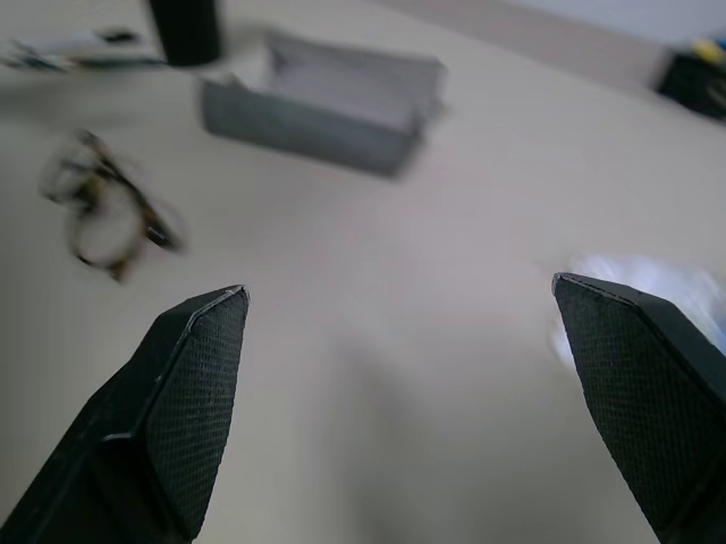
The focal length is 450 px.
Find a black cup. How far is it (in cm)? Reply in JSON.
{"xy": [187, 27], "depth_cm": 39.6}
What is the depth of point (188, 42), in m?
0.403
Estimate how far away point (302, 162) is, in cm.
31.1
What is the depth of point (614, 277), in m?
0.210
